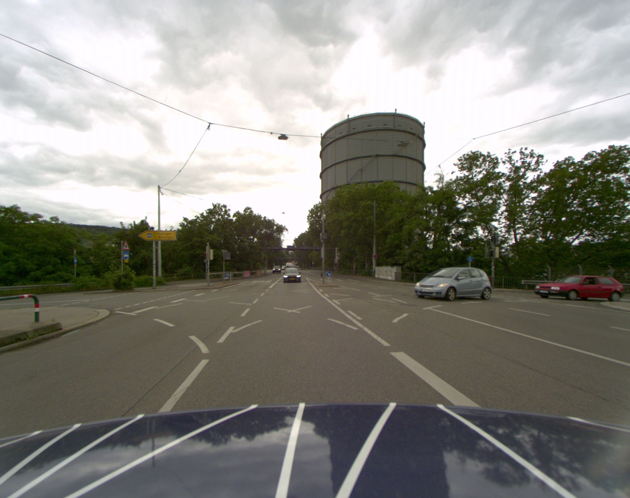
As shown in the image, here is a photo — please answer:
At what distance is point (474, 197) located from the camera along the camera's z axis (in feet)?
95.4

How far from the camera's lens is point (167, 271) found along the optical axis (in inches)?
1516

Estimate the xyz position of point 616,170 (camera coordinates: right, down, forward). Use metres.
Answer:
(26.04, -6.64, 25.16)

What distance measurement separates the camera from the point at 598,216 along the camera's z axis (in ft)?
81.5

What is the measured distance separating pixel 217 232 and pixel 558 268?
4148 cm

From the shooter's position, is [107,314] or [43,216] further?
[43,216]

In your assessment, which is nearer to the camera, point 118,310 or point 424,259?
point 118,310

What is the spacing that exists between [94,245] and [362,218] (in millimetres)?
33402

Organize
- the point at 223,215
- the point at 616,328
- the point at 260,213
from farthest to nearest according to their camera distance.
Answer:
the point at 260,213 > the point at 223,215 > the point at 616,328

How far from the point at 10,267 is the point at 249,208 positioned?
34261mm

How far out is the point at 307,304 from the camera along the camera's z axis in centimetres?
1148

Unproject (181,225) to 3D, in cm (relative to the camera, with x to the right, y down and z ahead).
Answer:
(-1937, -330, 3832)

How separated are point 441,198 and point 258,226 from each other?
34.5 metres

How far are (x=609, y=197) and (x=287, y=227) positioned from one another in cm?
4818

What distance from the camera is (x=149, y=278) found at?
89.0 feet

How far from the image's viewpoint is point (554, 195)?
26.6 meters

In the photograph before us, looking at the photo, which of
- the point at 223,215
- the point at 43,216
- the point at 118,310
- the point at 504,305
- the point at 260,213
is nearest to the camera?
the point at 118,310

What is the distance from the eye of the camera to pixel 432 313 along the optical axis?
9.30 metres

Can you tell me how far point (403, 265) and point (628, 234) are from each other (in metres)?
18.7

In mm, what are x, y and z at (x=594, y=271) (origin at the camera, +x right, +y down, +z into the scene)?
(26187, 2159, 26506)

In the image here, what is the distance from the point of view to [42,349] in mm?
5550

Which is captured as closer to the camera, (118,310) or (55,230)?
(118,310)

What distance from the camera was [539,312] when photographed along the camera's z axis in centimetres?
1020
